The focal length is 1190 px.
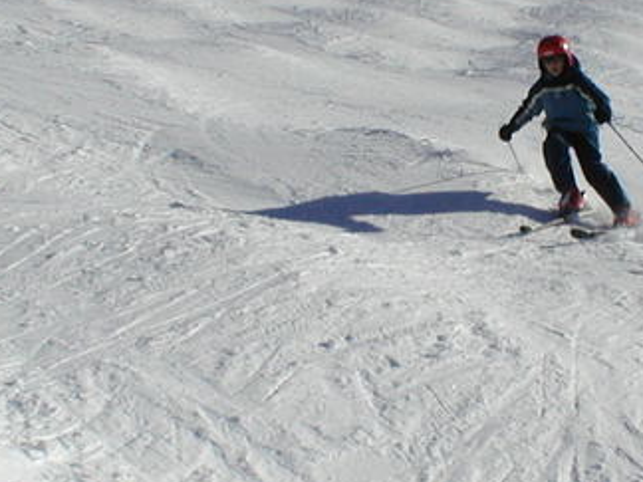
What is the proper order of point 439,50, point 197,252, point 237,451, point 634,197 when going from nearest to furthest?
point 237,451
point 197,252
point 634,197
point 439,50

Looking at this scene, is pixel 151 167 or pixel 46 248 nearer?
pixel 46 248

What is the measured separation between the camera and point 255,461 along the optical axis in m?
4.69

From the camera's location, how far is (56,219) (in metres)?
7.37

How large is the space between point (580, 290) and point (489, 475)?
7.17 feet

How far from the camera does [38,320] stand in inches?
235

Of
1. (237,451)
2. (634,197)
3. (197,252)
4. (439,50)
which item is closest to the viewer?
(237,451)

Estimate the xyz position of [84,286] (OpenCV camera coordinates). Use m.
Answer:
(-1.22, 0.23, 6.35)

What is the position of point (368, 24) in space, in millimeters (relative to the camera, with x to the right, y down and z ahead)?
(639, -2947, 16154)

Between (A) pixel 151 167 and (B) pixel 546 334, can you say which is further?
(A) pixel 151 167

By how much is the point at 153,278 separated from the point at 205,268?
0.94 feet

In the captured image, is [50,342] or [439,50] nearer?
[50,342]

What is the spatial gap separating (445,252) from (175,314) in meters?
2.00

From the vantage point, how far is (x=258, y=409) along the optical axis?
16.6 feet

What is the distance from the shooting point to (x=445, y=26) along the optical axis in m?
16.6

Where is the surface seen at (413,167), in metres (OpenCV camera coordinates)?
(0.71, -0.56, 9.07)

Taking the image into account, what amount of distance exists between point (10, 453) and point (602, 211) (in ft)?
16.2

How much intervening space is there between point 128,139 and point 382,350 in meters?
4.69

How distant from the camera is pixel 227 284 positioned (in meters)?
6.31

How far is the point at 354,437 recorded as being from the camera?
487cm

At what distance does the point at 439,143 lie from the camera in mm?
9667

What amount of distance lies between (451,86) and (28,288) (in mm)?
7322

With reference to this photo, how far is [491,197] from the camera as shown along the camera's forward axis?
27.7 feet
